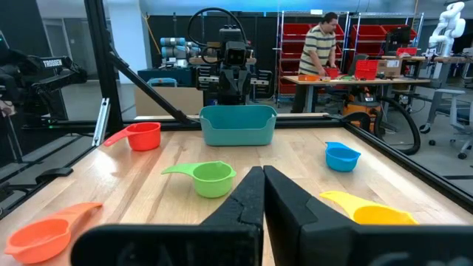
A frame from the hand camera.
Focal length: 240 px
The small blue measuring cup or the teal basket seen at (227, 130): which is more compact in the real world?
The small blue measuring cup
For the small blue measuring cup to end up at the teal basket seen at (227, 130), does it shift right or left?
Left
